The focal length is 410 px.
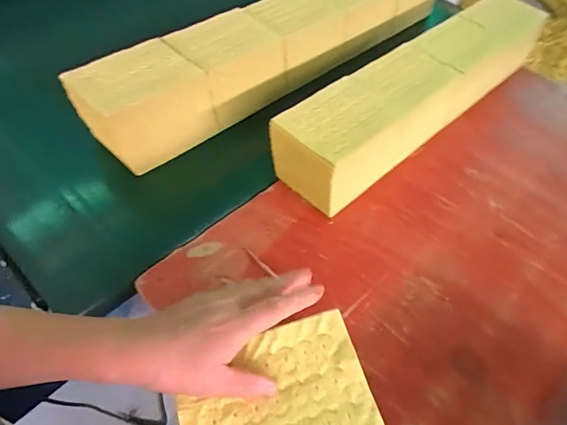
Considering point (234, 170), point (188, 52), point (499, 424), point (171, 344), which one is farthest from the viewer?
point (234, 170)

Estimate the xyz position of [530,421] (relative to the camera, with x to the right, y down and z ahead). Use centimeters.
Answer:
(27.5, 23.3, 42.1)

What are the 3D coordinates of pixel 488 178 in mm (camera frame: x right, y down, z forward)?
(342, -55, 664)

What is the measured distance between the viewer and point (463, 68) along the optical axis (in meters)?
0.693

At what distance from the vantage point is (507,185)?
65.6 centimetres

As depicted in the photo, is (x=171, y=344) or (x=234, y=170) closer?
(x=171, y=344)

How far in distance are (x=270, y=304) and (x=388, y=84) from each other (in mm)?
450

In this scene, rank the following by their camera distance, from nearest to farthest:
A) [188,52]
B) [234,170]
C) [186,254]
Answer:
[186,254], [188,52], [234,170]

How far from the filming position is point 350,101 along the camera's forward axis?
0.603 m

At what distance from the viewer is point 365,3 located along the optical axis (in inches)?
32.52

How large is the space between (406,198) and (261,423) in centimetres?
42.6

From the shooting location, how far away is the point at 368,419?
325mm

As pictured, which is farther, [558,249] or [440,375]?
[558,249]

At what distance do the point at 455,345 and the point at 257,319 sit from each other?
297 mm

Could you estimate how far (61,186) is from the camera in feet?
2.327

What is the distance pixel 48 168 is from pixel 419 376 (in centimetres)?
65.0

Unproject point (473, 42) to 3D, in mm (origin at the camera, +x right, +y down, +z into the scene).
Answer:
(335, -295, 723)

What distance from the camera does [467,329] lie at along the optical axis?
0.500 m

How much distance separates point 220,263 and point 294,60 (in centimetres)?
40.9

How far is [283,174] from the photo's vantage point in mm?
617

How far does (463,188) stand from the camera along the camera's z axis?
65.5cm

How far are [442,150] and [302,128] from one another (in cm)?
28.7

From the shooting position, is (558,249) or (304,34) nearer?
(558,249)
